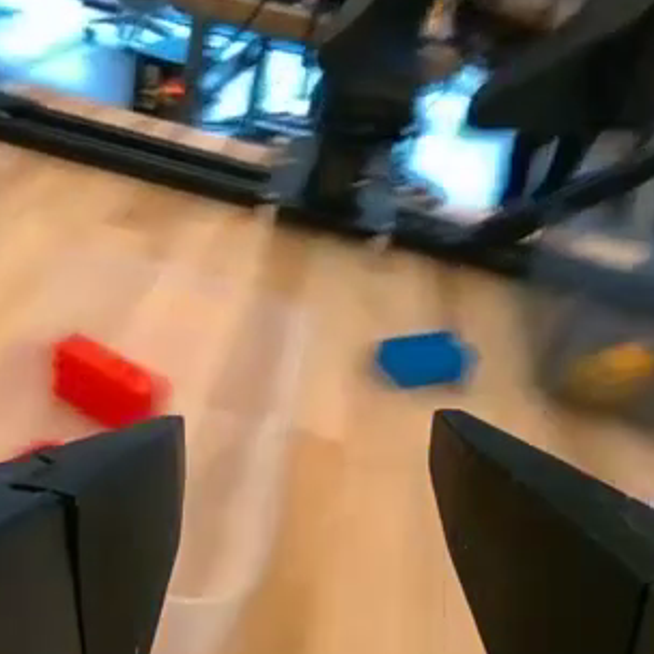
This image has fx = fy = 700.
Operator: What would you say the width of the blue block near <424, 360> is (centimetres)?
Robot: About 3.6 centimetres.
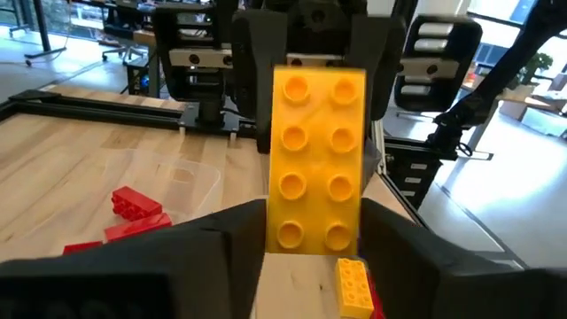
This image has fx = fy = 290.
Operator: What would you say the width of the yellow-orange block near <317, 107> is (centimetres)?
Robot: About 3.2 centimetres.
